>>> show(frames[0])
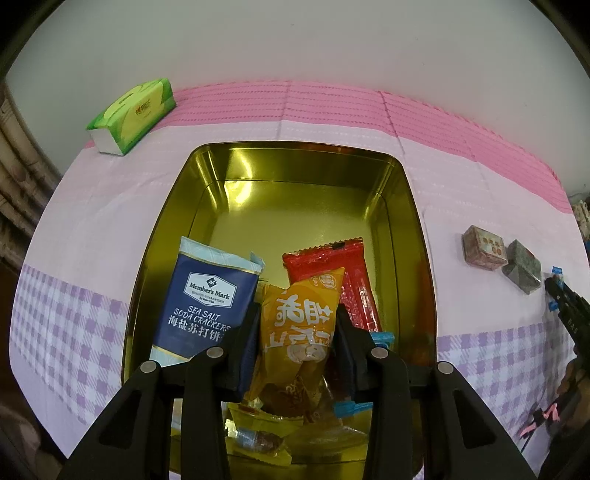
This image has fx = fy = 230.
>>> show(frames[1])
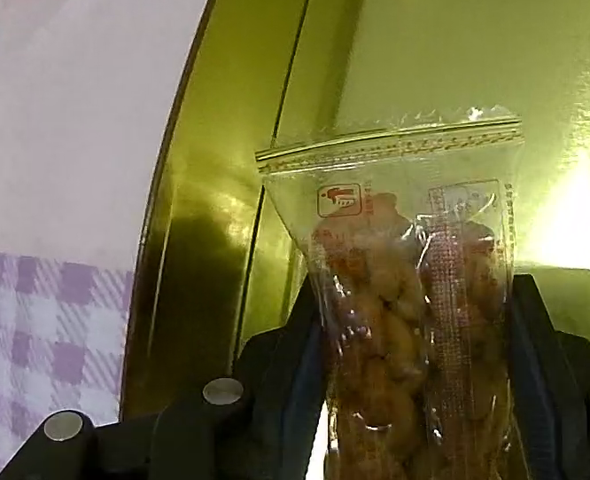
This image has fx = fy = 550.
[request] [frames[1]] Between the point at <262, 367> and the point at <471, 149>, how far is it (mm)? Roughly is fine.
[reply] roughly 57 millimetres
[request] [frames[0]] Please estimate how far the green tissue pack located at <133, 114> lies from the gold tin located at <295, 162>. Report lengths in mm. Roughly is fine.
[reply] roughly 264 millimetres
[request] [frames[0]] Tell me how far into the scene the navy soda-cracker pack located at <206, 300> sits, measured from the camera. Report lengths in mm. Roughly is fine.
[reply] roughly 117 millimetres
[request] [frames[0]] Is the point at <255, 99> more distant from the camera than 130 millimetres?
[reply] yes
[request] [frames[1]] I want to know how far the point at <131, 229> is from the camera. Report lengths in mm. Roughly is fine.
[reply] roughly 167 millimetres
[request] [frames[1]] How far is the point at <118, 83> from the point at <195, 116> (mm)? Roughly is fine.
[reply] roughly 82 millimetres
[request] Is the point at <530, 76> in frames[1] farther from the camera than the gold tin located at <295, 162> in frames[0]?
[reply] no
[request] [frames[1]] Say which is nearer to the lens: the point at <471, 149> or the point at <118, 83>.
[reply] the point at <471, 149>
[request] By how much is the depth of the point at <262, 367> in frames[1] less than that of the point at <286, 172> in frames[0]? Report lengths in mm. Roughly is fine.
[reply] 103 millimetres
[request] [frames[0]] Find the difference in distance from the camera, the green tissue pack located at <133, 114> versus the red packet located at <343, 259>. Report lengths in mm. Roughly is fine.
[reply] roughly 60 millimetres
